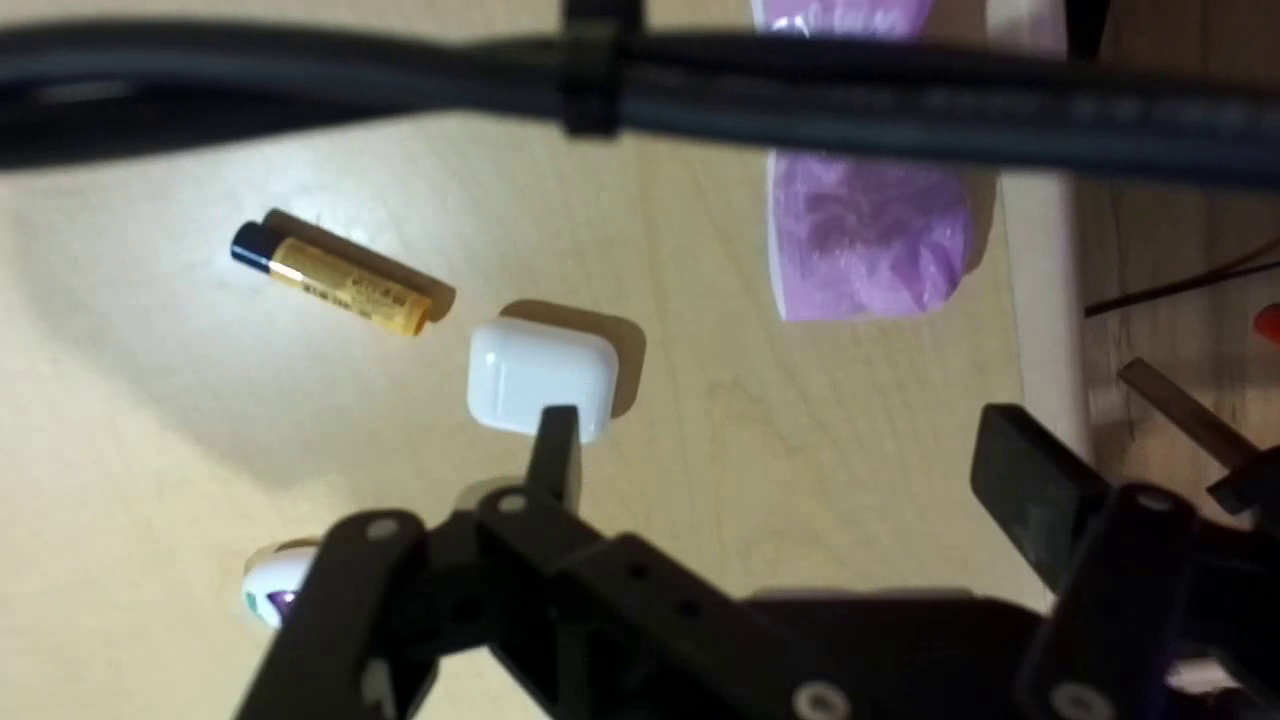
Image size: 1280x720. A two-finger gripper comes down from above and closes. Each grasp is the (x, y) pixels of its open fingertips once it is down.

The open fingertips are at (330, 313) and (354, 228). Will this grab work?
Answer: Yes

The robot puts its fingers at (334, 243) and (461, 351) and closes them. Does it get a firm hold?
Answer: No

